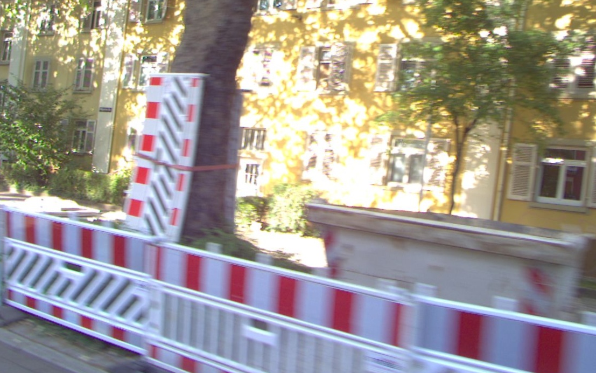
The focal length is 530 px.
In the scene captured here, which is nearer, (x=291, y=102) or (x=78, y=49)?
(x=291, y=102)

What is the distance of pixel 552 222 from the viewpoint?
15.0 metres

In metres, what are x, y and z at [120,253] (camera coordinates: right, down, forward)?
(-1.44, 0.52, 4.26)

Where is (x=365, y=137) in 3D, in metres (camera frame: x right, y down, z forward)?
(2.25, -1.59, 17.86)

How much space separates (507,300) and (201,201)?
3.91 meters

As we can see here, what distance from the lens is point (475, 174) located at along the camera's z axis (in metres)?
16.0

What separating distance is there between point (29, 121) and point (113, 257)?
20976 mm

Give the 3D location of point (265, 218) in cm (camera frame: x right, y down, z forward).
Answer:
(-105, 99, 1725)

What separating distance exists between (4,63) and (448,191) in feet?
84.2

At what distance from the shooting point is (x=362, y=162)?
17.9 m

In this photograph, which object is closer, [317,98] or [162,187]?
[162,187]

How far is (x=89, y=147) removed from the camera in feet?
82.9

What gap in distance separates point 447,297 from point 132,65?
22.2m

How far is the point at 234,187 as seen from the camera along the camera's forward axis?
7209mm

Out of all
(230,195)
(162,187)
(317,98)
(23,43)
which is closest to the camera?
(162,187)

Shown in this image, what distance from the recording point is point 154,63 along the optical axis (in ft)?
84.1

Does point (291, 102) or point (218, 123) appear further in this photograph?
point (291, 102)

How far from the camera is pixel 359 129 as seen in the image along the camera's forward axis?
708 inches

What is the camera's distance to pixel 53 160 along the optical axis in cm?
2301

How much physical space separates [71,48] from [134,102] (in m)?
6.09

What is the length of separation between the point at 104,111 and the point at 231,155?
18965 millimetres

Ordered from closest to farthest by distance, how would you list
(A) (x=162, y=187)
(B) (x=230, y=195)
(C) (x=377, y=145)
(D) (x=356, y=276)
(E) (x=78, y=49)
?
(D) (x=356, y=276)
(A) (x=162, y=187)
(B) (x=230, y=195)
(C) (x=377, y=145)
(E) (x=78, y=49)

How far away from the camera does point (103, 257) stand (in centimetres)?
435
